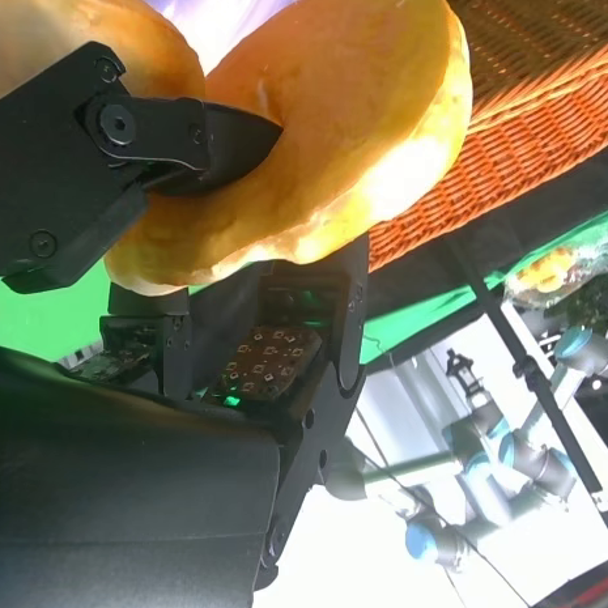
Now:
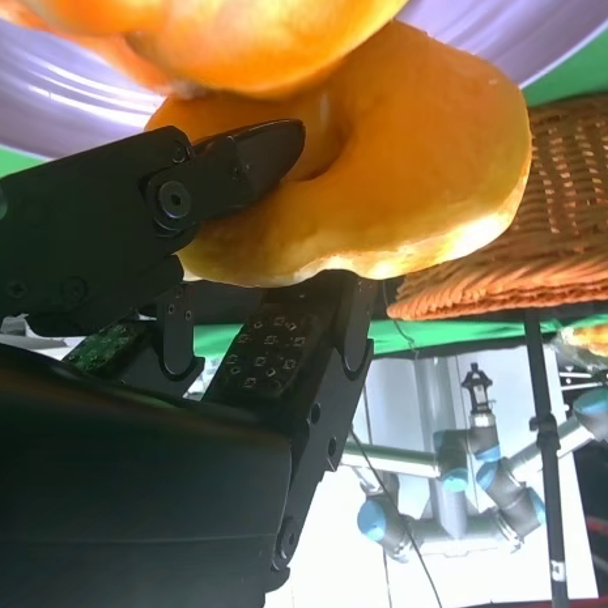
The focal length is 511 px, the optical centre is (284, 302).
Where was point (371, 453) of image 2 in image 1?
[395, 472]
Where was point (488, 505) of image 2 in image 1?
[522, 482]
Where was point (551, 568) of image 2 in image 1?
[594, 501]
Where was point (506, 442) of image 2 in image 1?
[509, 411]
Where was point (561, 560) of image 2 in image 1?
[599, 490]
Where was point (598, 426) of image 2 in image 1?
[584, 363]
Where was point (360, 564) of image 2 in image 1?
[428, 594]
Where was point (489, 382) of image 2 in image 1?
[470, 362]
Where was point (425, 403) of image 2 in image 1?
[422, 406]
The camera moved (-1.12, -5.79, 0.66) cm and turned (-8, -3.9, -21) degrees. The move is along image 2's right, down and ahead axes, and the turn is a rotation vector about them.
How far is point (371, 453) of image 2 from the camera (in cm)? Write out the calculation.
Same point in image 1: (395, 472)
Lens distortion: small
With the camera's turn undone = (395, 472) rotated by (8, 3.9, 21) degrees = (372, 432)
Shift in y = 432 − 453 = -21 px
Pixels from centre = 432 − 302 = 130 px
Depth = (focal length × move down − pixels from centre × move ahead) / shift = (511 × (-5.79) − 130 × 0.66) / (-21) = (-2958.69 − 85.8) / (-21) = -3044.49 / (-21) = 145.0 cm
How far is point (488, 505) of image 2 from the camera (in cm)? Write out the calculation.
Same point in image 1: (522, 482)
Lens distortion: small
With the camera's turn undone = (522, 482) rotated by (8, 3.9, 21) degrees = (485, 487)
Shift in y = 487 − 505 = -18 px
Pixels from centre = 487 − 302 = 185 px
Depth = (focal length × move down − pixels from centre × move ahead) / shift = (511 × (-5.79) − 185 × 0.66) / (-18) = (-2958.69 − 122.1) / (-18) = -3080.79 / (-18) = 171.2 cm
